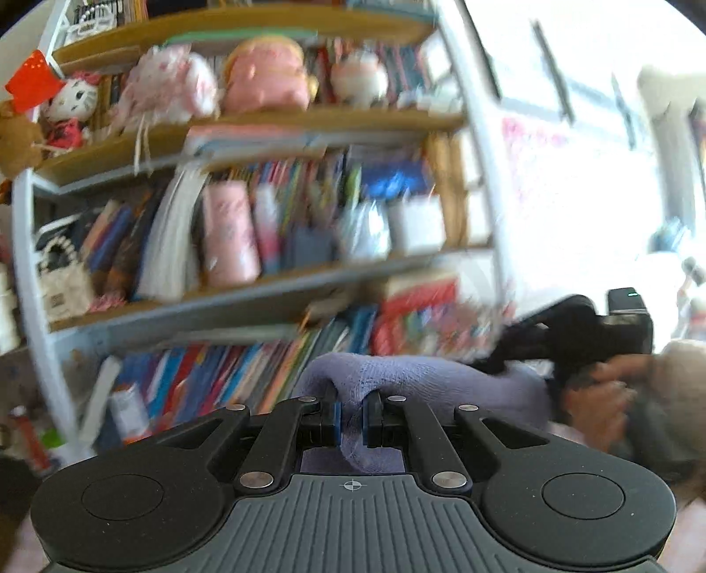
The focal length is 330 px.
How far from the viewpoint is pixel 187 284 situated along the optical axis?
0.508 metres

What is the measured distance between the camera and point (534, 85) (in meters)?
1.033

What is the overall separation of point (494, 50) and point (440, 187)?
0.930 metres

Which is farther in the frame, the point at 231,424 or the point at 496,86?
the point at 496,86

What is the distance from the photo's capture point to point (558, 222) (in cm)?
117.9

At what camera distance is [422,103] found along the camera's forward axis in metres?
0.576

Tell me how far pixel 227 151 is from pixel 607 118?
6.475 ft

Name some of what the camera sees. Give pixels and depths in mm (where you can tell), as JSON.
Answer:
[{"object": "bright window", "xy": [573, 154]}, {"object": "lavender fleece garment", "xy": [419, 378]}, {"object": "bookshelf", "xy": [264, 273], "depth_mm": 558}]

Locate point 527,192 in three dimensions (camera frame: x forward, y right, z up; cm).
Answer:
(109.5, 66.9, 43.3)

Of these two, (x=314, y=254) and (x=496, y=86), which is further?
(x=496, y=86)

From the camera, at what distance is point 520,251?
1.109m

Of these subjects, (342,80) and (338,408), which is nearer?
(338,408)

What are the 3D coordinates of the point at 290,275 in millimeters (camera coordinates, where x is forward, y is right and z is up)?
(544, -107, 49)

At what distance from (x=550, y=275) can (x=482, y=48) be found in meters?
0.970

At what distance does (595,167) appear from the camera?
1220 millimetres

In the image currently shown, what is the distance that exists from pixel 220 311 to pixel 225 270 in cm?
28.0

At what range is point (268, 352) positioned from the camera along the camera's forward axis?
0.629 metres

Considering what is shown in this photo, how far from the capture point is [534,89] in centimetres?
103.3
